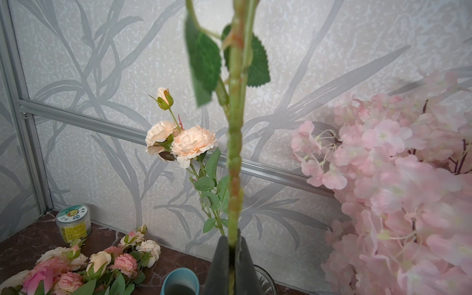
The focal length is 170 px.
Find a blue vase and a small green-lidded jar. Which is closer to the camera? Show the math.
Blue vase: pixel (180, 280), depth ≈ 35.5 cm
Small green-lidded jar: pixel (73, 225), depth ≈ 54.4 cm
Comparison: 35.5 < 54.4
Closer to the camera: blue vase
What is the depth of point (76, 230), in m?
0.555
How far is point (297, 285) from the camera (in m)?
0.603
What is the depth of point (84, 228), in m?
0.575
